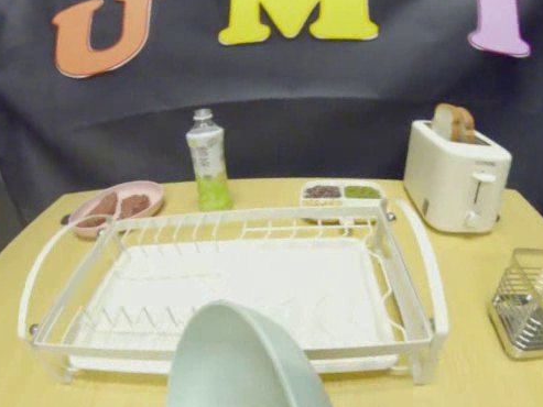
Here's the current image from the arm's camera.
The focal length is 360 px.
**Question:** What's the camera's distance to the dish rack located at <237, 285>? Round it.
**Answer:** 45 cm

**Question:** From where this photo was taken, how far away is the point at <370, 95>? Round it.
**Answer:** 78 cm

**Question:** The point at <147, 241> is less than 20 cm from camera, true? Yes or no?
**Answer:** No

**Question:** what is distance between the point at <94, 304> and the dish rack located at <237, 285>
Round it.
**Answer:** 21 cm

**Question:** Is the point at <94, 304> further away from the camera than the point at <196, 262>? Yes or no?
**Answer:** No

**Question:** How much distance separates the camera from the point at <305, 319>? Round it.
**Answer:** 38 cm

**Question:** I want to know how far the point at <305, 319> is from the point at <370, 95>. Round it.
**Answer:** 63 cm

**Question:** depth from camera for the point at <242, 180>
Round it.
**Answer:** 85 cm

